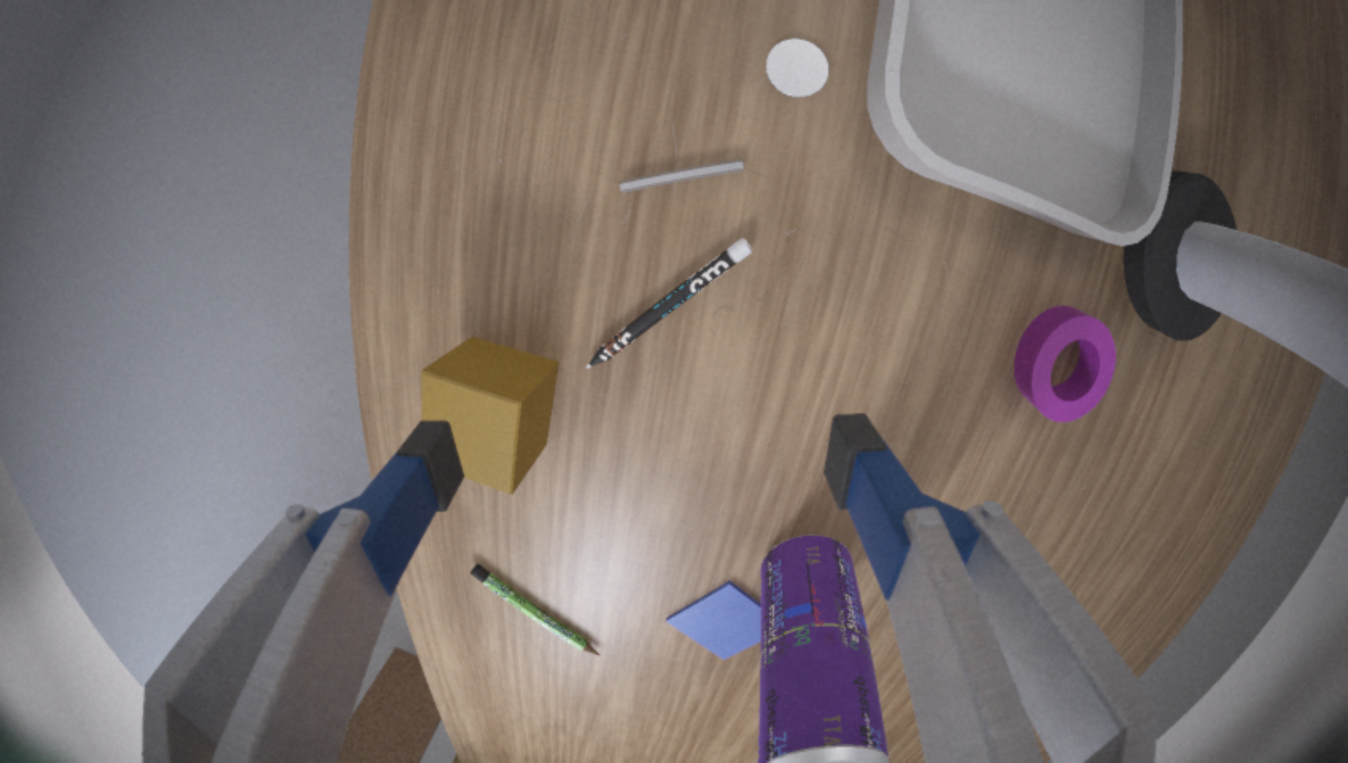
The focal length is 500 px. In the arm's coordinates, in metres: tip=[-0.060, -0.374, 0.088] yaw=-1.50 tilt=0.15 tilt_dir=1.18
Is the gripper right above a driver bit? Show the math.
Driver bit: pixel (682, 175)
Going straight down, the gripper lands at: (686, 323)
Error right in the image ≈ 0.001 m
Error up in the image ≈ 0.065 m
Image right, in the arm's axes = (cos(yaw), sin(yaw)) = (cos(-1.50), sin(-1.50)) = (0.071, -0.997)
Image up, in the arm's axes = (-sin(yaw), cos(yaw)) = (0.997, 0.071)
Move = error right × image right + error up × image up = 0.001 × (0.071, -0.997) + 0.065 × (0.997, 0.071) = (0.065, 0.004) m
Target = tip + move = (-0.060, -0.374) + (0.065, 0.004) = (0.005, -0.370) m
Length of the move = √(0.065² + 0.004²) = 0.065 m
Lined up (within 0.02 m)? 0.065 ≥ 0.02, so no
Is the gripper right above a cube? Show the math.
Cube: pixel (491, 407)
Going straight down, the gripper lands at: (686, 323)
Error right in the image ≈ -0.075 m
Error up in the image ≈ -0.022 m
Image right, in the arm's axes = (cos(yaw), sin(yaw)) = (cos(-1.50), sin(-1.50)) = (0.071, -0.997)
Image up, in the arm's axes = (-sin(yaw), cos(yaw)) = (0.997, 0.071)
Move = error right × image right + error up × image up = -0.075 × (0.071, -0.997) + (-0.022) × (0.997, 0.071) = (-0.027, 0.073) m
Target = tip + move = (-0.060, -0.374) + (-0.027, 0.073) = (-0.087, -0.301) m
Length of the move = √((-0.027)² + 0.073²) = 0.078 m
Lined up (within 0.02 m)? 0.078 ≥ 0.02, so no
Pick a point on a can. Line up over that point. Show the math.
Can: pixel (816, 658)
Going straight down, the gripper lands at: (686, 323)
Error right in the image ≈ 0.063 m
Error up in the image ≈ -0.114 m
Image right, in the arm's axes = (cos(yaw), sin(yaw)) = (cos(-1.50), sin(-1.50)) = (0.071, -0.997)
Image up, in the arm's axes = (-sin(yaw), cos(yaw)) = (0.997, 0.071)
Move = error right × image right + error up × image up = 0.063 × (0.071, -0.997) + (-0.114) × (0.997, 0.071) = (-0.109, -0.071) m
Target = tip + move = (-0.060, -0.374) + (-0.109, -0.071) = (-0.169, -0.445) m
Length of the move = √((-0.109)² + (-0.071)²) = 0.130 m
Lined up before the move (within 0.02 m)? 0.130 ≥ 0.02, so no
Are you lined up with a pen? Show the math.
Pen: pixel (673, 301)
Going straight down, the gripper lands at: (686, 323)
Error right in the image ≈ -0.004 m
Error up in the image ≈ 0.012 m
Image right, in the arm's axes = (cos(yaw), sin(yaw)) = (cos(-1.50), sin(-1.50)) = (0.071, -0.997)
Image up, in the arm's axes = (-sin(yaw), cos(yaw)) = (0.997, 0.071)
Move = error right × image right + error up × image up = -0.004 × (0.071, -0.997) + 0.012 × (0.997, 0.071) = (0.012, 0.005) m
Target = tip + move = (-0.060, -0.374) + (0.012, 0.005) = (-0.048, -0.369) m
Length of the move = √(0.012² + 0.005²) = 0.013 m
Lined up (within 0.02 m)? 0.013 < 0.02, so yes
